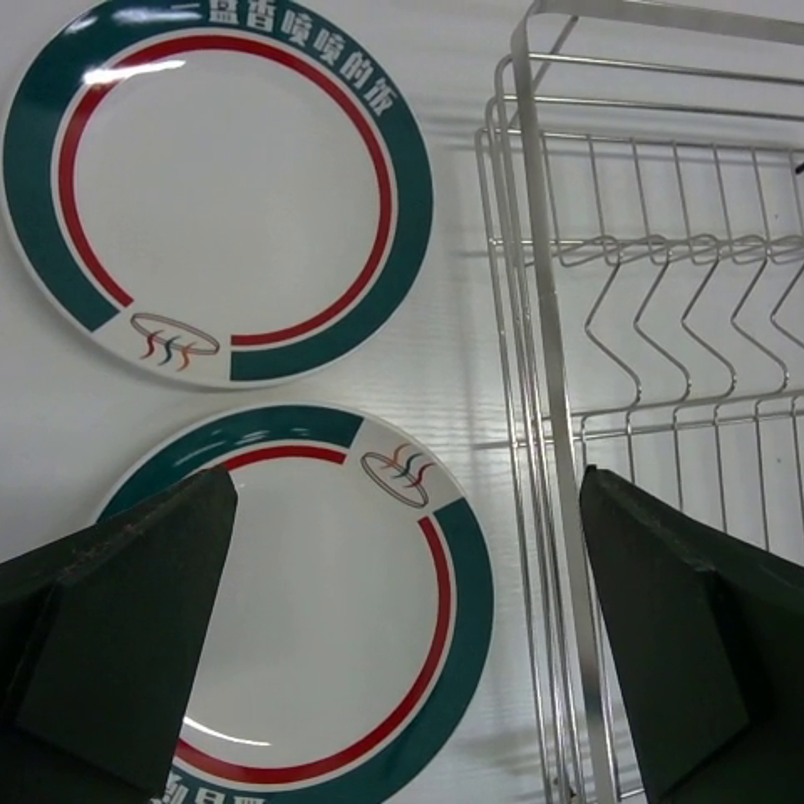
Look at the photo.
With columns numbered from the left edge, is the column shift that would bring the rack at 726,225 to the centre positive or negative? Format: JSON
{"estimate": "negative"}

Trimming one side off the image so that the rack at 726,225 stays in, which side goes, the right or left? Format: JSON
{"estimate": "left"}

